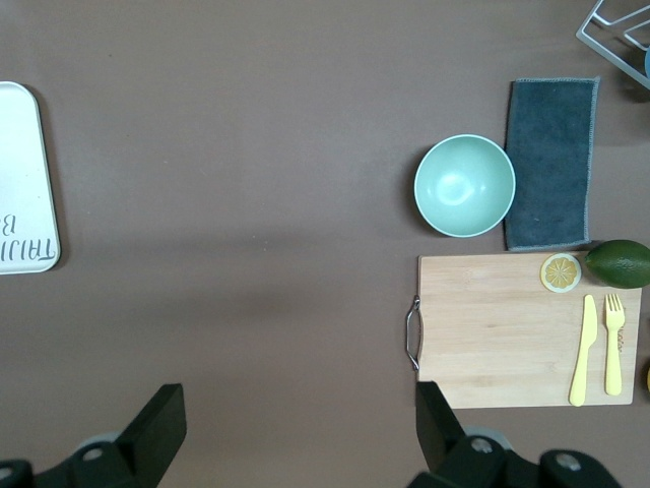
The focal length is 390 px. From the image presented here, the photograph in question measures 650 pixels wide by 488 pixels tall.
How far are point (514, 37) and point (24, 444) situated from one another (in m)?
0.953

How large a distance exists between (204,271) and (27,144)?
0.305 m

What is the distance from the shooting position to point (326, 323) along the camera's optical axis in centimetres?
59.0

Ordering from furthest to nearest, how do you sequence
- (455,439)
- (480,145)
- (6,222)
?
(6,222), (480,145), (455,439)

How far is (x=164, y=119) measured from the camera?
0.551 metres

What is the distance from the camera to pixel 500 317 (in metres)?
0.579

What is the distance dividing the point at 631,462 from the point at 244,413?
613 mm

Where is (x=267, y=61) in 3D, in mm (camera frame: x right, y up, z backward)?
(-83, 254, -541)

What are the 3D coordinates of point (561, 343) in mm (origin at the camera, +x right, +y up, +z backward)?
(351, -146, -585)

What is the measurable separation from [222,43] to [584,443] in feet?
2.649

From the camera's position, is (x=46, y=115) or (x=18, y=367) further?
(x=18, y=367)

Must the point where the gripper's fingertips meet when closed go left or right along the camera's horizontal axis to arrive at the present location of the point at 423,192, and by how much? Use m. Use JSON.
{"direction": "right", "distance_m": 0.144}

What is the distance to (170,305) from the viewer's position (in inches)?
23.06

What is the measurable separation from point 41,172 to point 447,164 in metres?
0.577

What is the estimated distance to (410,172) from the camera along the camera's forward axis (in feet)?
1.844

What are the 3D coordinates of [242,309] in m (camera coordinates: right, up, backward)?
(-0.127, -0.095, -0.587)

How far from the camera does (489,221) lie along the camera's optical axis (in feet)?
1.736

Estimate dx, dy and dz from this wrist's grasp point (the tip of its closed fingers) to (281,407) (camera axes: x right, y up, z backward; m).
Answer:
(-0.060, -0.191, -0.444)

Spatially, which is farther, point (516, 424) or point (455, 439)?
point (516, 424)

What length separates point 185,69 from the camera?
0.542 metres

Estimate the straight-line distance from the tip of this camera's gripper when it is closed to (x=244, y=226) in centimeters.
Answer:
43.1

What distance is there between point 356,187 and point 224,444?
0.449 m

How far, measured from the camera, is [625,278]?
51.2 cm

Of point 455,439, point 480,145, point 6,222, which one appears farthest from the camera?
point 6,222

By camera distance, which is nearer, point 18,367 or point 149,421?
point 149,421

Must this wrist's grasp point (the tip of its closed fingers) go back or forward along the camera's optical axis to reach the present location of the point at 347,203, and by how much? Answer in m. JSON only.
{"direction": "forward", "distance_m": 0.404}

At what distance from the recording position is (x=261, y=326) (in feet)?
1.937
